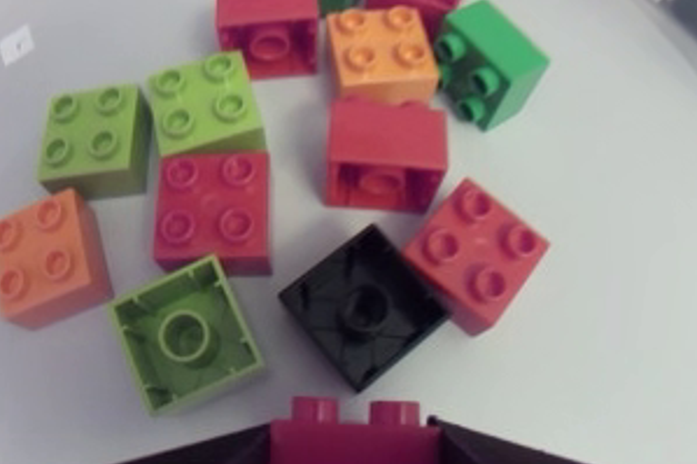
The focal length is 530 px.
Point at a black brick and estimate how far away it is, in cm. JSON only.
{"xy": [364, 306], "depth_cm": 13.7}
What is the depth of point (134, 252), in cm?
15.3
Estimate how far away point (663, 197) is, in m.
0.17
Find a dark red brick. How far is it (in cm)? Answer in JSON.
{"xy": [355, 458], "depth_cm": 9.3}
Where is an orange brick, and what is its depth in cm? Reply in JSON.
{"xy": [50, 259], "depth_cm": 13.1}
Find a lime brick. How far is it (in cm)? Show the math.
Location: (189, 334)
Endpoints: (159, 281), (209, 394)
Span in pixels = √((209 - 159)² + (394 - 281)²) = 124 px
Physical span ≈ 3.2 cm
Distance from the camera = focal length · physical span / span in pixels = 530 · 3.2 / 124 = 13.7 cm
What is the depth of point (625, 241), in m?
0.17
